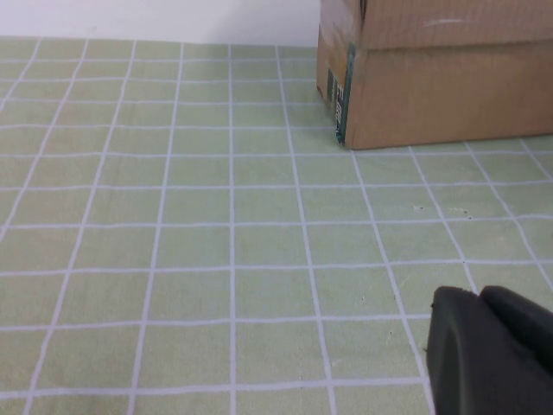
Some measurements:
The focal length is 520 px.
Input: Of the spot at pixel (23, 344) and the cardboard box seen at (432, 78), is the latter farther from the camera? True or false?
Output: True.
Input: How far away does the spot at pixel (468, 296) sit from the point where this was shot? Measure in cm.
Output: 10.4cm.
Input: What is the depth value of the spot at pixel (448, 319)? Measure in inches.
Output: 3.9in.
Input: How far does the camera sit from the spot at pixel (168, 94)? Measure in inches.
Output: 18.9in.
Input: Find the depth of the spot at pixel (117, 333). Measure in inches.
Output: 11.2in.
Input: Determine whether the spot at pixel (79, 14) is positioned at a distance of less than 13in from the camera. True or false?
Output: False.
